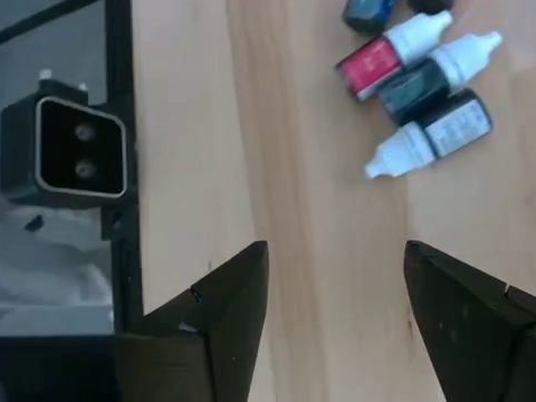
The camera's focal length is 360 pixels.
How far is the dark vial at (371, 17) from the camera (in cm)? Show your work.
Physical size ≈ 1.9 cm
Opposite edges: (343, 17), (389, 17)
Apparent size = 389 - 343 = 46 px
Depth = focal length · physical size / apparent size = 360 · 1.9 / 46 = 14.9 cm
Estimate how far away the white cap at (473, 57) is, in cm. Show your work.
Physical size ≈ 1.4 cm
Opposite edges: (460, 38), (482, 69)
Apparent size = √((482 - 460)² + (69 - 38)²) = 38 px
Depth = focal length · physical size / apparent size = 360 · 1.4 / 38 = 13.3 cm
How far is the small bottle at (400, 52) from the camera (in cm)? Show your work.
Physical size ≈ 1.7 cm
Opposite edges: (385, 32), (410, 66)
Apparent size = √((410 - 385)² + (66 - 32)²) = 42 px
Depth = focal length · physical size / apparent size = 360 · 1.7 / 42 = 14.6 cm
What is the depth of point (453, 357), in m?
0.084
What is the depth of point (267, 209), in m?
0.170
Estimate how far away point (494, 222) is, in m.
0.137
